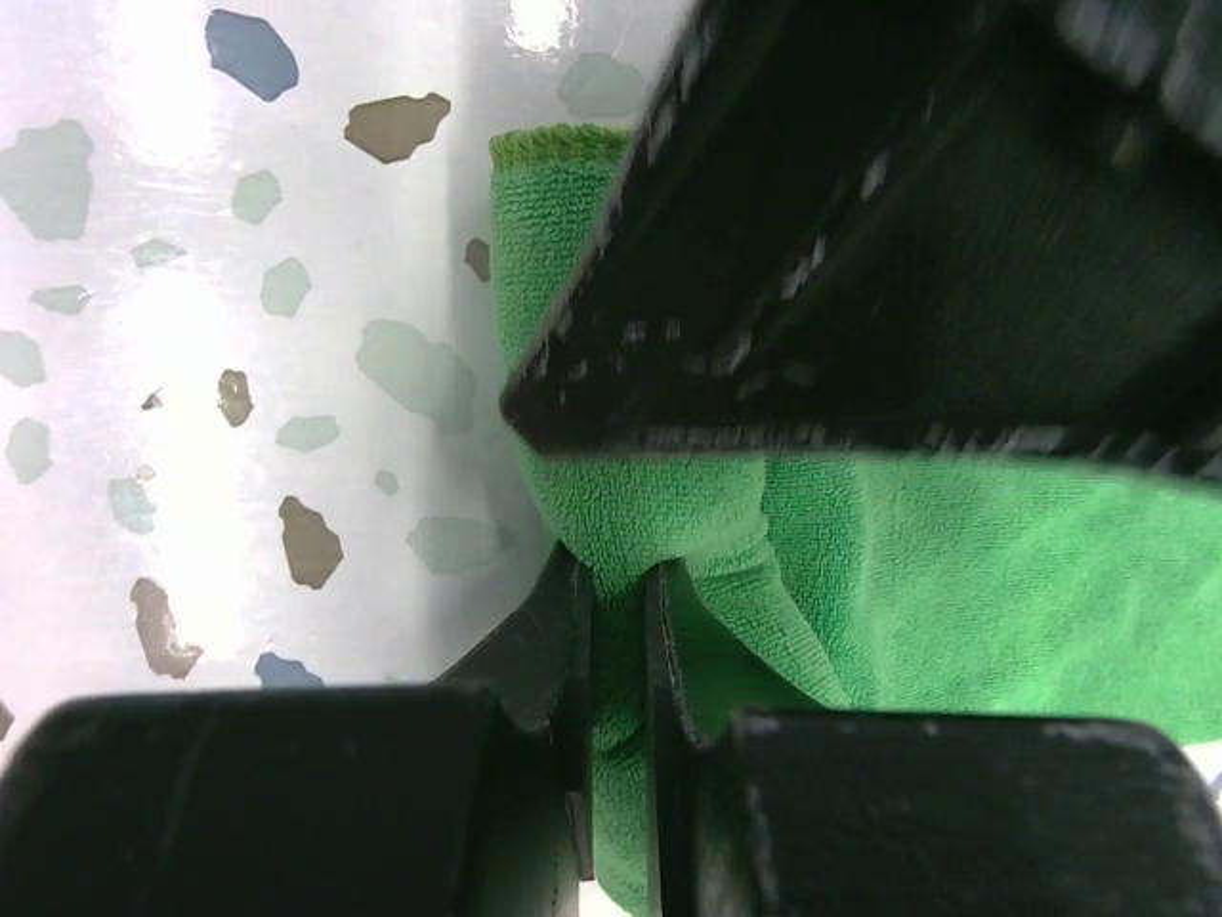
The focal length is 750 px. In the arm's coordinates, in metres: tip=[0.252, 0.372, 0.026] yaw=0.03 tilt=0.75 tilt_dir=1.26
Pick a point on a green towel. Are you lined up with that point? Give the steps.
Green towel: pixel (892, 583)
Where the gripper would land if lowered straight down: (597, 539)
Gap right in the image ≈ 0.075 m
Gap up in the image ≈ -0.016 m
Image right, in the arm's axes = (cos(yaw), sin(yaw)) = (cos(0.03), sin(0.03)) = (1.000, 0.030)
Image up, in the arm's axes = (-sin(yaw), cos(yaw)) = (-0.030, 1.000)
Move = gap right · image right + gap up · image up = 0.075 · (1.000, 0.030) + (-0.016) · (-0.030, 1.000) = (0.075, -0.014) m
Goal = tip + move = (0.252, 0.372) + (0.075, -0.014) = (0.327, 0.358) m
Distance to move = √(0.075² + (-0.014)²) = 0.076 m
Lined up (within 0.02 m)? 0.076 ≥ 0.02, so no
